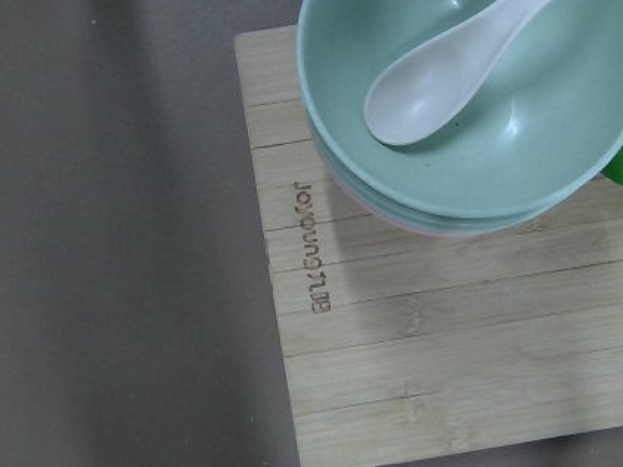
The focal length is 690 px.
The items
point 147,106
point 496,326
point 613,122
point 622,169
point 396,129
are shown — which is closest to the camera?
point 613,122

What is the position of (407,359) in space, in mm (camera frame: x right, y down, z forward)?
(50, 66, 358)

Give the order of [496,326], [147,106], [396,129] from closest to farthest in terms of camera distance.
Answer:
[396,129] → [496,326] → [147,106]

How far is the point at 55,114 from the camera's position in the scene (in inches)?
15.20

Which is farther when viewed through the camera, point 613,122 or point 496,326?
point 496,326

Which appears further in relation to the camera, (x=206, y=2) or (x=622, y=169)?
(x=206, y=2)

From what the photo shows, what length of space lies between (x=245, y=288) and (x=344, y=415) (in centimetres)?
8.6

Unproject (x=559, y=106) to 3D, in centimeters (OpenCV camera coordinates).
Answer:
(10.8, -5.6, 29.5)

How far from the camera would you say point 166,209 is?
379 millimetres

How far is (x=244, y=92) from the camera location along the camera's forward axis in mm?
370

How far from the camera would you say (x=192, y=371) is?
1.222ft

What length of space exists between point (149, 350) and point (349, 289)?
0.11 metres

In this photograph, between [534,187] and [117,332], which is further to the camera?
[117,332]

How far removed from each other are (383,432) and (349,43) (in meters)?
0.20

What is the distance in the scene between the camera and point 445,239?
0.36m

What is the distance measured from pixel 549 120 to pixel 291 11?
16.3 centimetres

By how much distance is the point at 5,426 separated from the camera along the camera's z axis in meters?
0.38

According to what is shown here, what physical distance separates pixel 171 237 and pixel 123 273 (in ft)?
0.10

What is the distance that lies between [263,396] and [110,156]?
6.14 inches

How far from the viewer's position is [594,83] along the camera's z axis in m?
0.28

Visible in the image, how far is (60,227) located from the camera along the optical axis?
38.2 cm

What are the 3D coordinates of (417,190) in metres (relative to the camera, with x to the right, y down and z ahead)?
(0.044, -0.018, 0.285)

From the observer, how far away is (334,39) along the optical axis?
28.6 centimetres
